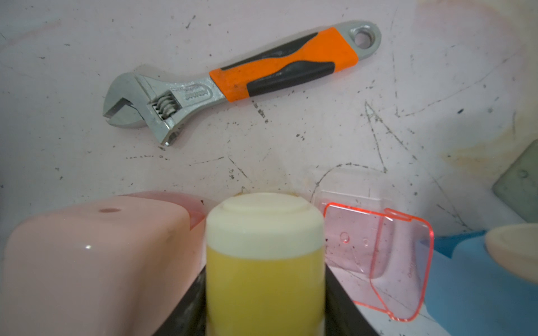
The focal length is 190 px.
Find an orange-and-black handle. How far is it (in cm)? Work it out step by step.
Pixel: (320, 54)
Opposite edges: (219, 89), (380, 32)
Size in pixels = √((380 − 219)² + (89 − 32)²) = 171 px
True size ≈ 11.8 cm
Depth = focal length × true size / size in pixels = 190 × 11.8 / 171 = 13.1 cm
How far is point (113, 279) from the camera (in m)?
0.067
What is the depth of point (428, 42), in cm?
13.8
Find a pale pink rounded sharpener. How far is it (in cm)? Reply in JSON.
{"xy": [103, 261], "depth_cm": 6.7}
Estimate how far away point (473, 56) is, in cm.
13.6
